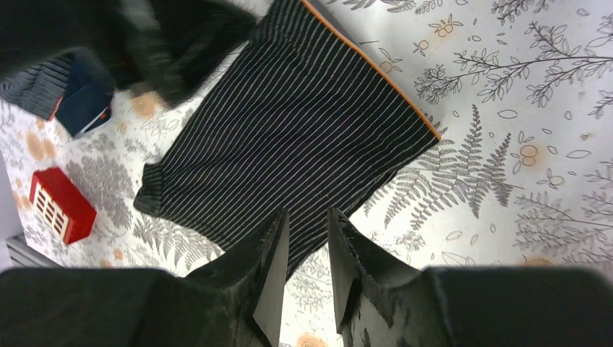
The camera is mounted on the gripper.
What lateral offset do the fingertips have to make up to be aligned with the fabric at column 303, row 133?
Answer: 0.4 centimetres to the left
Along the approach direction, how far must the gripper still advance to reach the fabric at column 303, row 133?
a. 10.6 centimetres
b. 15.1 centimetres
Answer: a
